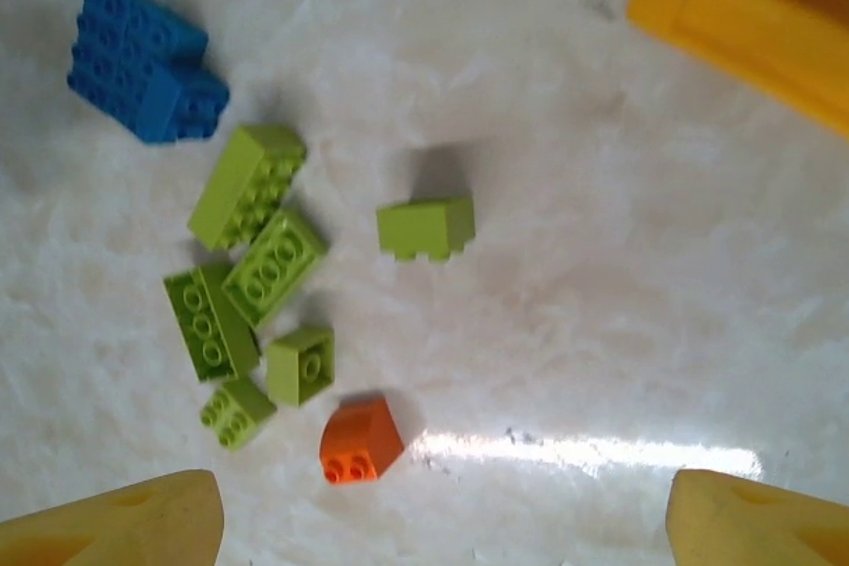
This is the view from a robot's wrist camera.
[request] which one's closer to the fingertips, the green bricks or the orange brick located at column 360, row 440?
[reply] The orange brick.
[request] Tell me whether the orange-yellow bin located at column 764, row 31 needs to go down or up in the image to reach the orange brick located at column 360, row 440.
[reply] Down.
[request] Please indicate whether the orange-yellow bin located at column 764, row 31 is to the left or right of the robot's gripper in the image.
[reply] Right.
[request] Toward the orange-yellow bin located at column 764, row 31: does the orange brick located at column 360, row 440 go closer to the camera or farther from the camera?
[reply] Closer.
